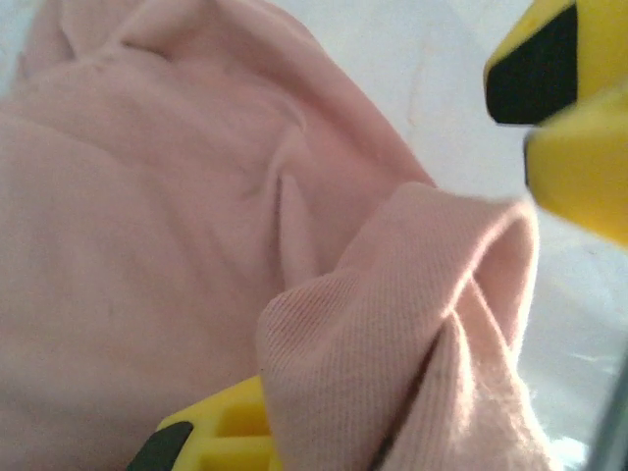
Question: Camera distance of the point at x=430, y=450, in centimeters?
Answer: 4.7 cm

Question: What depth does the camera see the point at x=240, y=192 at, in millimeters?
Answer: 205 mm

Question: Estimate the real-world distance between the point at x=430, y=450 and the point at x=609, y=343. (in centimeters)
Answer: 38.7 cm

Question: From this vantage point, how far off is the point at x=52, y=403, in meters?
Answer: 0.158 m

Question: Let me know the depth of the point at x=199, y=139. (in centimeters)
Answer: 20.1 cm

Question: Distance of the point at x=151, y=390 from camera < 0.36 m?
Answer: yes

